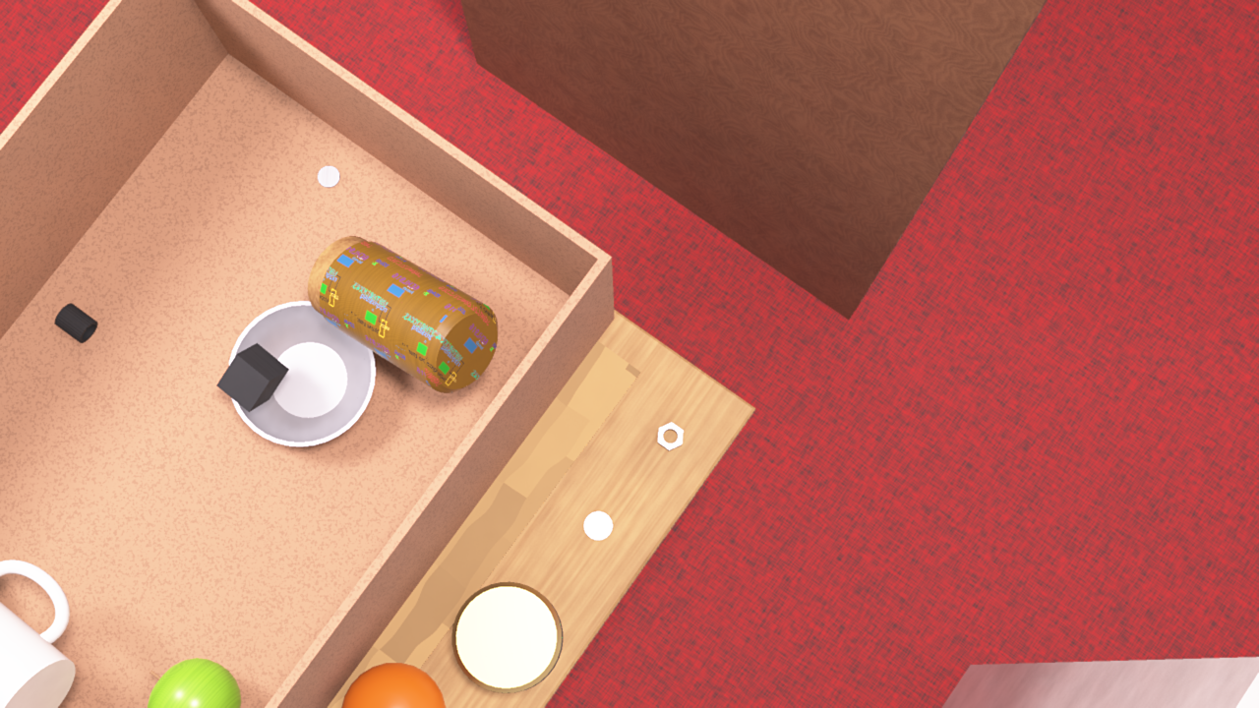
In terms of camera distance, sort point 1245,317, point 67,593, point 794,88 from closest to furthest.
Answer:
point 67,593 < point 794,88 < point 1245,317

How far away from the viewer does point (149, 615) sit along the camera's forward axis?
142.5 centimetres

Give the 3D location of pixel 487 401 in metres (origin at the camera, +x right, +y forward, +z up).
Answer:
(-0.115, 1.454, -0.038)

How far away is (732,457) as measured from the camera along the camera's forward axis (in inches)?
85.19

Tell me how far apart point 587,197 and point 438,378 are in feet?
3.049

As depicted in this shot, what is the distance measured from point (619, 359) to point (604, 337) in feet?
0.072

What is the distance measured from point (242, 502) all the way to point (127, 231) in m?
0.245

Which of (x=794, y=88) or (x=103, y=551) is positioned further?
(x=794, y=88)

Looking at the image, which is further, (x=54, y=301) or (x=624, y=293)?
(x=624, y=293)

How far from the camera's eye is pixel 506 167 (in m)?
2.227

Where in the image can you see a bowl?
[312, 379]

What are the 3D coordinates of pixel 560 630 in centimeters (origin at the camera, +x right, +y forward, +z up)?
(-5.4, 139.2, -21.4)

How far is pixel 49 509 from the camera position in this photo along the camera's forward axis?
143.9cm

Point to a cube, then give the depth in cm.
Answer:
(252, 377), 138.7 cm

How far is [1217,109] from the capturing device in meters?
2.239

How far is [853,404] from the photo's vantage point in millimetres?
2175

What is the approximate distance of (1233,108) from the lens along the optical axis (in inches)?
88.17

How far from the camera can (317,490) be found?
1.442 m

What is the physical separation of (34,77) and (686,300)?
85.9 cm
